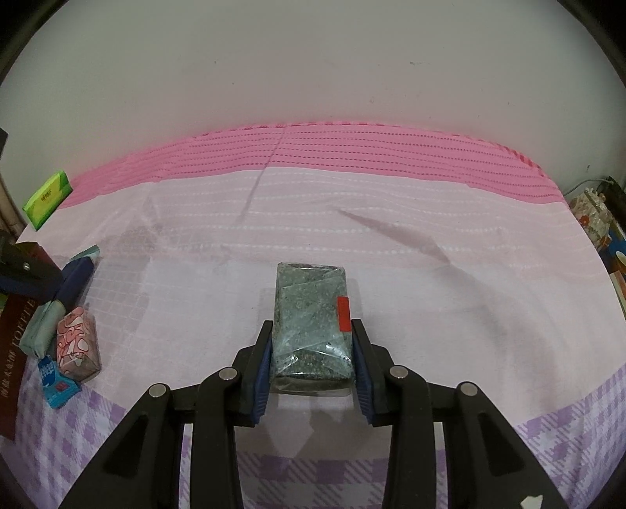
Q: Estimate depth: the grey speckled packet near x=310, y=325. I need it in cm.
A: 10.6 cm
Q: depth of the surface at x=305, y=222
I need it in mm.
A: 186 mm
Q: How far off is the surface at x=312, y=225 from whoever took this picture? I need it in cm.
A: 18.4 cm
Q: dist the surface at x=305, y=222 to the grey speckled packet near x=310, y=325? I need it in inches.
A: 3.9 in
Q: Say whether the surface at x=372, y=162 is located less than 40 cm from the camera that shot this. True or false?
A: true
